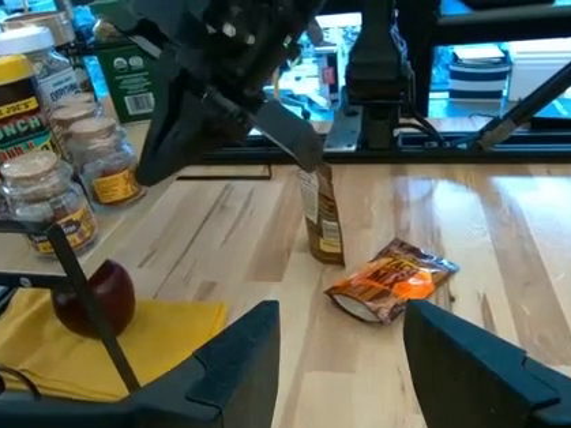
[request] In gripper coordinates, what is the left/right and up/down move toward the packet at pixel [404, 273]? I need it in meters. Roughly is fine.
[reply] The alignment correction needed for the packet at pixel [404, 273] in the end effector's frame is 0.10 m right and 0.12 m down.
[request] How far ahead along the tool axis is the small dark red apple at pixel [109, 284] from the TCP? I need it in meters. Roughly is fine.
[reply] Something like 0.26 m.
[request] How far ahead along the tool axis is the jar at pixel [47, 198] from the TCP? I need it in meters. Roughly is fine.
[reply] Something like 0.15 m.
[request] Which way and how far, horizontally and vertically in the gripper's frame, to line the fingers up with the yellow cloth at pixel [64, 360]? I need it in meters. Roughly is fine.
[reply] The in-plane displacement from the gripper axis to the yellow cloth at pixel [64, 360] amounts to 0.22 m left and 0.17 m down.
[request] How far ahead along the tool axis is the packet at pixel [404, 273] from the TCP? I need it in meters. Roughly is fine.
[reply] Something like 0.31 m.
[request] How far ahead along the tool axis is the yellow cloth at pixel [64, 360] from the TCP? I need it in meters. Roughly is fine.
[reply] Something like 0.24 m.
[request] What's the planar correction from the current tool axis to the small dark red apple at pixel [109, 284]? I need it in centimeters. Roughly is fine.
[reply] Move the gripper 17 cm left and 10 cm down.
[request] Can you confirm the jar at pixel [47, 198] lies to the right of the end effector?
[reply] nope
